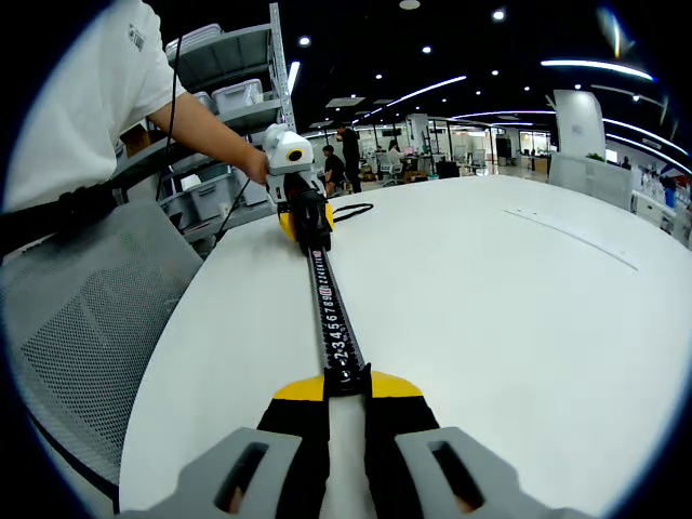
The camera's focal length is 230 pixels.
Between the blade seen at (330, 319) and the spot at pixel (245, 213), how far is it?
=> 109.1 centimetres
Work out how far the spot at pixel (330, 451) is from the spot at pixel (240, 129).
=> 154.5 centimetres
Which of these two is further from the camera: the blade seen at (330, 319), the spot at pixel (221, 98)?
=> the spot at pixel (221, 98)
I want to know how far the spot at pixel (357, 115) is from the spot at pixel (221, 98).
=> 545.1 centimetres
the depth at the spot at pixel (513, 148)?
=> 478.2 centimetres
